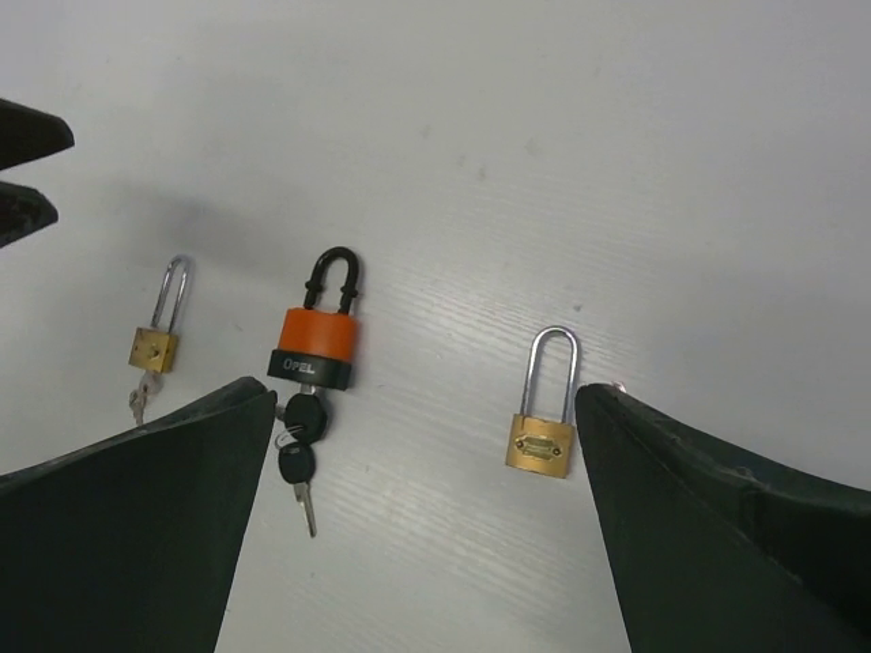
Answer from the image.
Query: width of the key at pixel [306, 418] (centimetres)? A rough figure will do.
Result: ~3 centimetres
Query: Of the key at pixel [306, 418] and the small brass padlock at pixel [539, 445], which is a longer way from the camera?
Result: The key
Query: Do you know how wide the orange padlock at pixel [313, 354] is (centimetres)? A rough figure will do.
Result: ~4 centimetres
Query: What's the distance from my viewpoint to the orange padlock at pixel [313, 354] (centimetres)? A rough figure will do.
Result: ~30 centimetres
